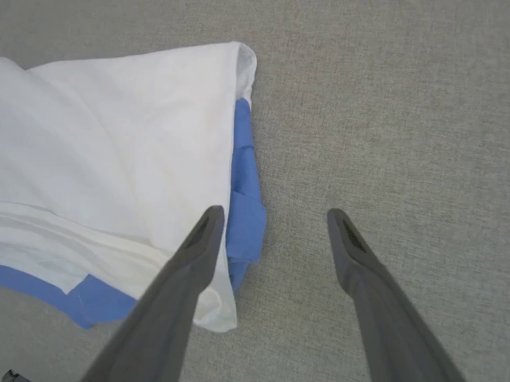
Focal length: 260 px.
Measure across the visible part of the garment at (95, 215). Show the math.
Real size ≈ 20.2 cm
Opposite edges: (95, 59), (95, 322)
Apparent size = 322 - 59 = 263 px
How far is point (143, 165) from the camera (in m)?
0.169
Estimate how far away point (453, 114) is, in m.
0.149
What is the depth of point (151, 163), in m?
0.168
